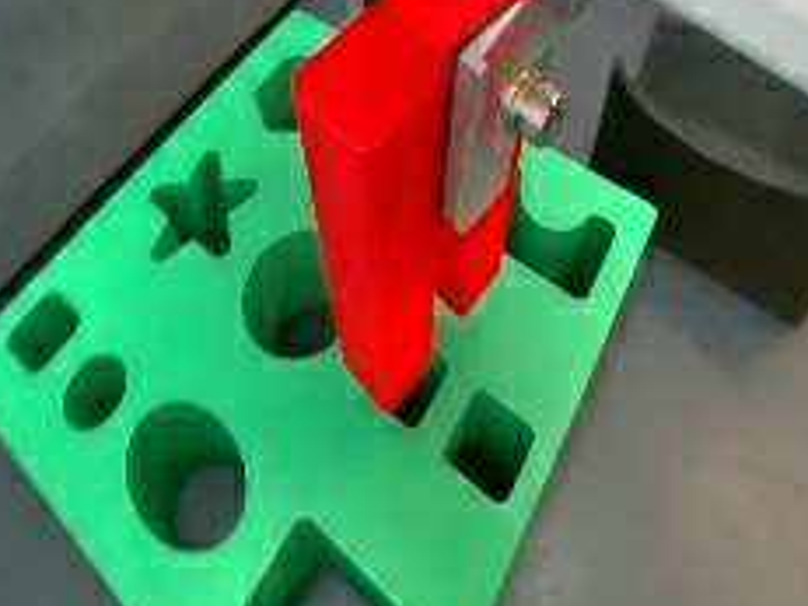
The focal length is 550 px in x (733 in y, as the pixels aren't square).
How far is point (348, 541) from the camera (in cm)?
19.6
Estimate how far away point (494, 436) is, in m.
0.23
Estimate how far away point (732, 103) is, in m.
0.32
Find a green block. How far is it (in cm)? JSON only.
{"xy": [166, 341], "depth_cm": 23.9}
